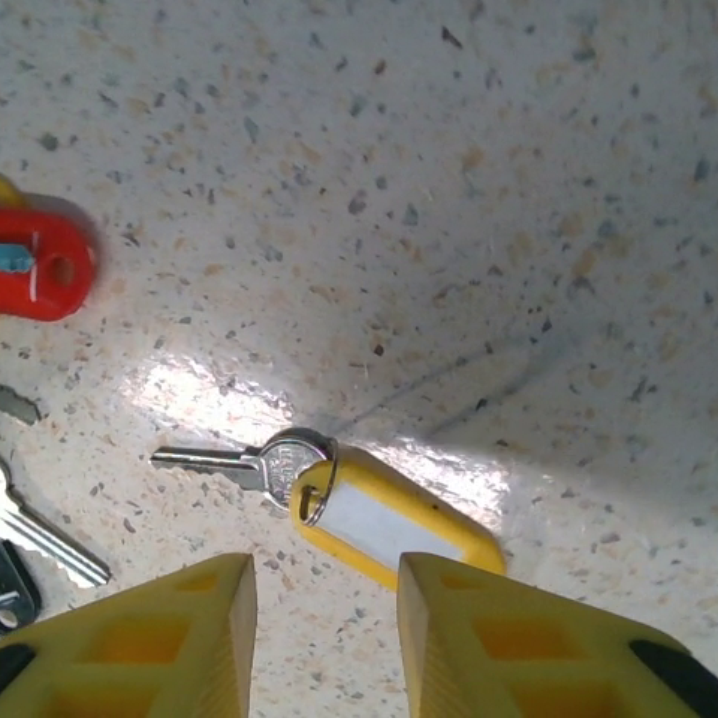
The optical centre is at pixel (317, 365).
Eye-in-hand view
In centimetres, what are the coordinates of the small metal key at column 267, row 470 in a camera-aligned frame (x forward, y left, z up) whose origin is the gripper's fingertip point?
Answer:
(3.3, 1.2, 1.2)
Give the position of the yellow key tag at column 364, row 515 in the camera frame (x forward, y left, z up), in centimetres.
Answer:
(12.1, -1.0, -3.1)
